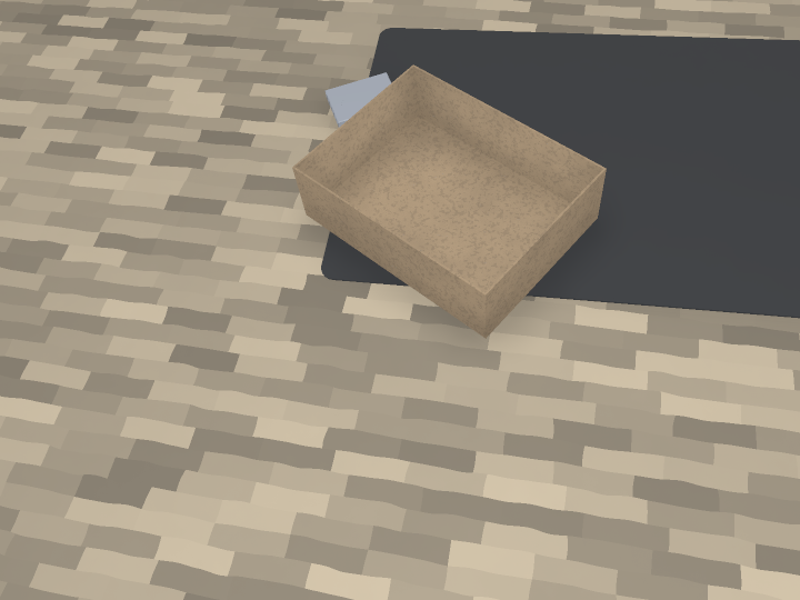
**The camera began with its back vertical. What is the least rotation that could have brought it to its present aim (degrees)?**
57 deg

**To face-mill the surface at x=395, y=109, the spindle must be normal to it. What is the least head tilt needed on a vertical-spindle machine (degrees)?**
90 deg

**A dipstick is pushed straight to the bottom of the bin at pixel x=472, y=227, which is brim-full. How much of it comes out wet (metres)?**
0.069 metres

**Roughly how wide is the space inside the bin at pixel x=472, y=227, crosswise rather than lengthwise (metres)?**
0.168 metres

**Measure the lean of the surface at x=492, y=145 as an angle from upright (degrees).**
0 deg

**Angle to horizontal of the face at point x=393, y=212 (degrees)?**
0 deg

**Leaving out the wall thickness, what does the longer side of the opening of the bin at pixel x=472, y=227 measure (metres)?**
0.226 metres

